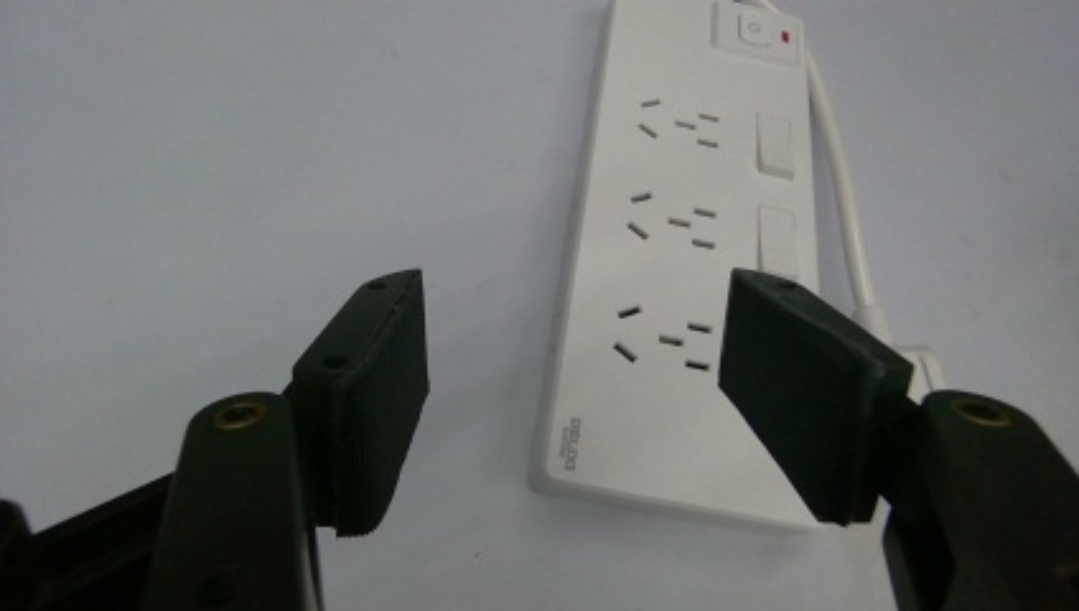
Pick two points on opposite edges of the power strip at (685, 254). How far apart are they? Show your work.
Real size ~ 8.4 cm
Edges: (572, 236), (815, 276)
Size in the image = sqrt((815 - 572)**2 + (276 - 236)**2) = 246 px
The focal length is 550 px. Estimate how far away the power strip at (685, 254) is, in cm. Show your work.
Depth = focal length * real size / size in the image = 550 * 8.4 / 246 = 18.8 cm
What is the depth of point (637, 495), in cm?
15.5
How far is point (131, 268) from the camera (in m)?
0.186
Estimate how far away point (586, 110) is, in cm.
23.6
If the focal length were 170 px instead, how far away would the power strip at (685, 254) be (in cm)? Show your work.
Depth = focal length * real size / size in the image = 170 * 8.4 / 246 = 5.8 cm
